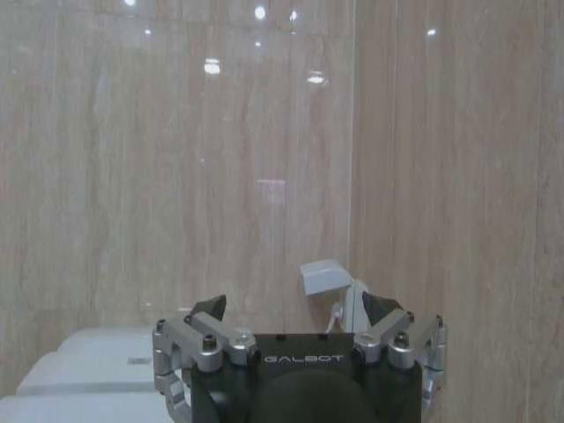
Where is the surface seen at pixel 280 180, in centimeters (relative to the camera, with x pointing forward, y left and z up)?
(75.6, 0.9, 6.4)

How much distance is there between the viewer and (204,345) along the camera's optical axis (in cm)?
12.8

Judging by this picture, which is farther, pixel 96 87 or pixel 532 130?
pixel 96 87

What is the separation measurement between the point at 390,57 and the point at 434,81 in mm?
175

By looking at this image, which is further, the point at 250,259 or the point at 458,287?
the point at 250,259

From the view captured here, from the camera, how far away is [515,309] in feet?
0.859

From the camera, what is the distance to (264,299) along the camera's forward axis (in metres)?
0.734

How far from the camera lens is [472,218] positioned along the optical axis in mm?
321

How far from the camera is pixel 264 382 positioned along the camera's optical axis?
11.7 cm

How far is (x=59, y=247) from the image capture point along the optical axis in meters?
0.697

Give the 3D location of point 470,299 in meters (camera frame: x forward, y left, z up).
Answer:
(0.320, -0.213, -0.075)

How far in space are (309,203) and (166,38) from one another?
0.499 m

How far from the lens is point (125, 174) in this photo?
2.389 feet

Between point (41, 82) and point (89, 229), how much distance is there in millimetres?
306

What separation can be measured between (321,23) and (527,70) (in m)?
0.607

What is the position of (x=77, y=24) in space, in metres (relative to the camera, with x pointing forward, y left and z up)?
(0.725, 0.533, 0.362)

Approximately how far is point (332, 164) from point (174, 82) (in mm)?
449

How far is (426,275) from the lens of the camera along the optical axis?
409 mm

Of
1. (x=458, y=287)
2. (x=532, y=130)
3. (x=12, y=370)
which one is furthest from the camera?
(x=12, y=370)

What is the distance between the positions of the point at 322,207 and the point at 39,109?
0.745 metres

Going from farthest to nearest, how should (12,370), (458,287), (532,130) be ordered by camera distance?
(12,370), (458,287), (532,130)

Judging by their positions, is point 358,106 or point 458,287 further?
point 358,106

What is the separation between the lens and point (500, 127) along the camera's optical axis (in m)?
0.287
